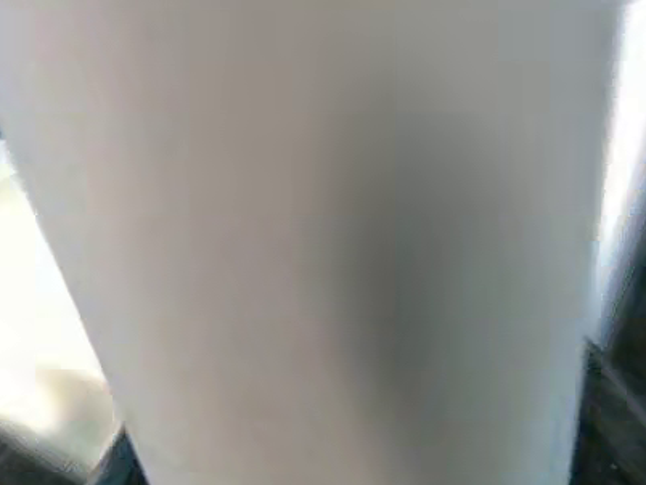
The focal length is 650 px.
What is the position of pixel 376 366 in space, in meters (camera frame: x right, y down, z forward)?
(0.004, 0.010, 0.053)

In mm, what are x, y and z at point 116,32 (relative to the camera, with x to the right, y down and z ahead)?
(-13, -13, 42)

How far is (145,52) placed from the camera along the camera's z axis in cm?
4.3

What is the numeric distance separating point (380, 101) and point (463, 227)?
0.040ft

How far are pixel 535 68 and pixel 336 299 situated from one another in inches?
0.86

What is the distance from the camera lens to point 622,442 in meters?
0.061

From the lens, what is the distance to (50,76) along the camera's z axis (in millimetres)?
45

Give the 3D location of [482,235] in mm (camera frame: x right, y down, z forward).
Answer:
(12, 0, 51)

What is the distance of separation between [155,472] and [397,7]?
43 millimetres

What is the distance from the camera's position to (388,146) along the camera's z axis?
0.046 meters

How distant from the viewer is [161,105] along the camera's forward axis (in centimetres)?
4.4

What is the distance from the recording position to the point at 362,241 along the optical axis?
49 mm

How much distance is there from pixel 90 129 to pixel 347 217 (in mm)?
19

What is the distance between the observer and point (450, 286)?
0.171ft

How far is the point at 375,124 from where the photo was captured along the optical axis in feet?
0.148

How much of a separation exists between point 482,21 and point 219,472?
0.040 m

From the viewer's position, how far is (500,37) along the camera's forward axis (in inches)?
1.78
